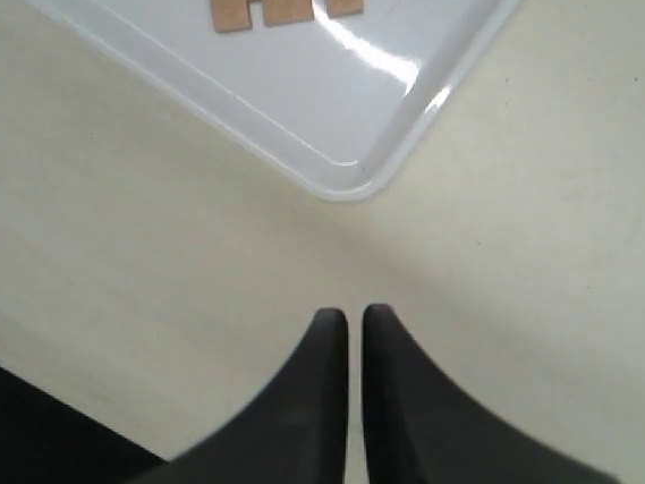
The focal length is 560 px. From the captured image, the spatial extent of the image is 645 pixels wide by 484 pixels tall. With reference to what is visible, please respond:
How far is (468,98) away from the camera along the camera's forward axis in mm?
286

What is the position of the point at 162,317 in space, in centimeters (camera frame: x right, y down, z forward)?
(-9.1, 4.3, 32.3)

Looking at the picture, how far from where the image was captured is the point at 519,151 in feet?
0.951

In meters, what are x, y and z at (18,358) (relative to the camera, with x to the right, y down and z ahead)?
(-0.177, 0.068, 0.335)

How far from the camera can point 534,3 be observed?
275 millimetres

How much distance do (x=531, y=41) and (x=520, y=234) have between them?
0.325ft

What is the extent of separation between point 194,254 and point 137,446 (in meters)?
0.125

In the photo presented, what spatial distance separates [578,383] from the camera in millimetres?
312

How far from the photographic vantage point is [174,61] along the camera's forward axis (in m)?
0.292

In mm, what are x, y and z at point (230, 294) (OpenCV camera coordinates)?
(-52, 29, 317)

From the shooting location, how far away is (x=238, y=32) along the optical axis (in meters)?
0.287

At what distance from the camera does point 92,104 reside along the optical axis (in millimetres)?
302

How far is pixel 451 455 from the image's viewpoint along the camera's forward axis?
63 mm

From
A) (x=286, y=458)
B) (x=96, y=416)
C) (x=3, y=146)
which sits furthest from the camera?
(x=96, y=416)

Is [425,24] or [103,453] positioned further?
[103,453]

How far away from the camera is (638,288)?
11.78 inches

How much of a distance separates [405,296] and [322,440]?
245 millimetres

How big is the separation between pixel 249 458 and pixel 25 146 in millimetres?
300

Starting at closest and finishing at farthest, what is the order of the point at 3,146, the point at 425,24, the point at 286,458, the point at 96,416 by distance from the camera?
the point at 286,458 < the point at 425,24 < the point at 3,146 < the point at 96,416

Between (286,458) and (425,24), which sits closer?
(286,458)

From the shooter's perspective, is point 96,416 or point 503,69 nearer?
point 503,69

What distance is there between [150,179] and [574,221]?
22.9 cm

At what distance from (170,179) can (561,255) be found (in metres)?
0.215
